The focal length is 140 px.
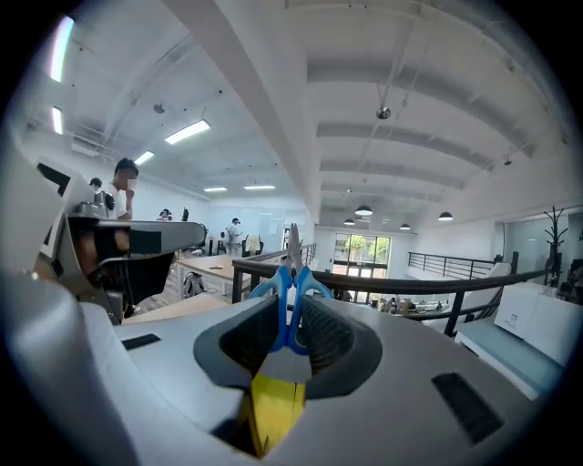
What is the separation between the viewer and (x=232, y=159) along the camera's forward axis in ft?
13.809

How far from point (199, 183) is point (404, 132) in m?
7.556

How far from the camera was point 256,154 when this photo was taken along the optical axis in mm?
3902

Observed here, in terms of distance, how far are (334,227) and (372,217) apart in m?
1.809

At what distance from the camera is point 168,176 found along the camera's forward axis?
419.5 cm

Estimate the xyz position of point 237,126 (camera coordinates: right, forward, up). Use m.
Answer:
(-1.300, 2.715, 2.475)

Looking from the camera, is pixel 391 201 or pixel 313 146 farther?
pixel 391 201

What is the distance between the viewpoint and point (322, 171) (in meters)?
4.130

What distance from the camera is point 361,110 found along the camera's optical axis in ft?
6.544

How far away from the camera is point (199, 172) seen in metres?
4.987

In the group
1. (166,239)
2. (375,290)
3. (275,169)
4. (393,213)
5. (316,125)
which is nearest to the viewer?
(166,239)

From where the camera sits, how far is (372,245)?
5.858 m

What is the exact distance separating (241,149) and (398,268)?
8.092 metres

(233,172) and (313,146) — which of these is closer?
(313,146)

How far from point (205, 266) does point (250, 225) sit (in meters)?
4.577

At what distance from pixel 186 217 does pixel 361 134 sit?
507.1 cm

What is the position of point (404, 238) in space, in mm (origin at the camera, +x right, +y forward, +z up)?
(5433, 5501, -424)

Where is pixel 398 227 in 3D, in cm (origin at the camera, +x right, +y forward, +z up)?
(499.4, 548.4, 9.8)

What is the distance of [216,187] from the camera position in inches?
215.48

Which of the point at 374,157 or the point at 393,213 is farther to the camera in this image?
the point at 393,213

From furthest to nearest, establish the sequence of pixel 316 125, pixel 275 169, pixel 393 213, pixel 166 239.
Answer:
pixel 393 213 → pixel 275 169 → pixel 316 125 → pixel 166 239

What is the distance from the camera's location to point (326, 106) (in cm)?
206.2

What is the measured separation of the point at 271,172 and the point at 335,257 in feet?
15.238
